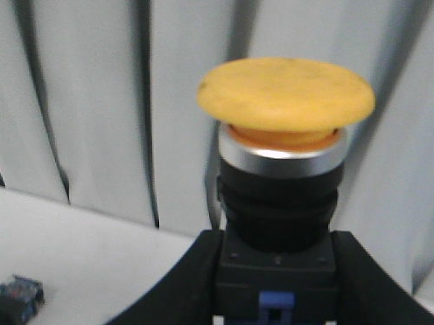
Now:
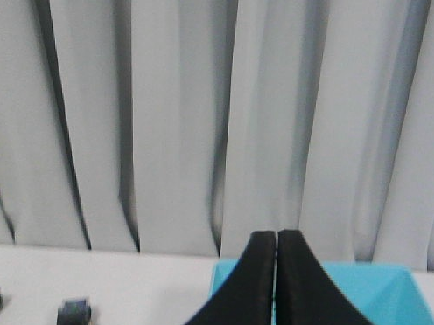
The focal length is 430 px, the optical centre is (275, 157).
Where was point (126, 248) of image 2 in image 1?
hidden
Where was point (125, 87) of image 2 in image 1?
[240, 36]
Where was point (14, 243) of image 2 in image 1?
[68, 201]
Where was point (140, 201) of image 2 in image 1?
hidden
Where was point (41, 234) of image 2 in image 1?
[101, 199]
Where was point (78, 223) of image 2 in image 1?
[147, 197]
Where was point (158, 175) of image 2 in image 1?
hidden
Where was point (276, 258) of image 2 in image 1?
on the gripper
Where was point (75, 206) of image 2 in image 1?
[146, 178]
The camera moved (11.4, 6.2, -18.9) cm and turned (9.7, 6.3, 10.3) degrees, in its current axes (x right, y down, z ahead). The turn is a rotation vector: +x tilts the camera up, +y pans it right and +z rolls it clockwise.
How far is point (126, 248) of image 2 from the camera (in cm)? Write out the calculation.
Same point in image 1: hidden, so can't triangulate
Estimated depth ≈ 68.9 cm
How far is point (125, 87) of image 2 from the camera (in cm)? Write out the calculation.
Same point in image 1: (240, 36)
Lens distortion: small
Without the rotation = (240, 36) rotated by (-9.7, -6.3, -10.3) degrees = (179, 122)
Shift in x = 179 - 125 = 54 px
Pixels from centre = 179 - 275 = -96 px
Depth = (focal length · move right - pixels from centre · move ahead) / shift = (430 · 11.4 - (-96) · (-18.9)) / 54 = (4902 - 1814.4) / 54 = 3087.6 / 54 = 57.2 cm
